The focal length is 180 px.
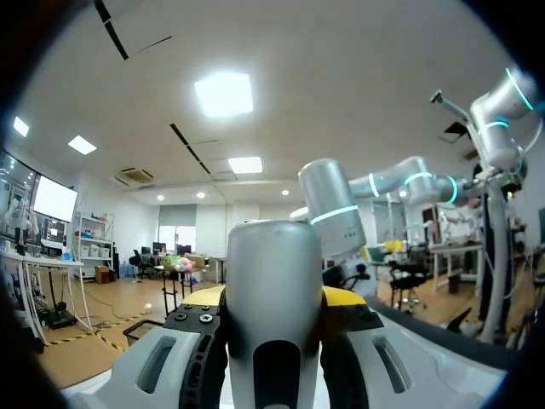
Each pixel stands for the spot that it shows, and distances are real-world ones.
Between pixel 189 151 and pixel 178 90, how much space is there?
1373 millimetres

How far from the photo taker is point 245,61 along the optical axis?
1.273 m

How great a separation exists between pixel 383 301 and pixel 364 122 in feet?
8.833

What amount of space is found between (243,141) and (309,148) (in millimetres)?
1119

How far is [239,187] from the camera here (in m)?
4.355

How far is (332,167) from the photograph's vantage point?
336 mm

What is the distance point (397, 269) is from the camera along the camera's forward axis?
172.4 centimetres

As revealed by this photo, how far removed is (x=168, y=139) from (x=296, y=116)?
196.8cm

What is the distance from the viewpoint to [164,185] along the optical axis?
156.95 inches

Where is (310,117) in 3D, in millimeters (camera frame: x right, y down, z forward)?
(450, -1255, 2160)

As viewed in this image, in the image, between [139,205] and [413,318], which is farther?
[139,205]

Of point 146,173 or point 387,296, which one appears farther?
point 146,173

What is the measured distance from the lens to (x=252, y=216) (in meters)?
5.107

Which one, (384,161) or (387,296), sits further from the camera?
(384,161)

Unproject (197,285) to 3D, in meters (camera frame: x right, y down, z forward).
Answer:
(-2.115, 1.994, 4.229)

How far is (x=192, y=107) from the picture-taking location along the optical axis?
1785mm

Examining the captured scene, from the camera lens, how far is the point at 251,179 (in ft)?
13.568
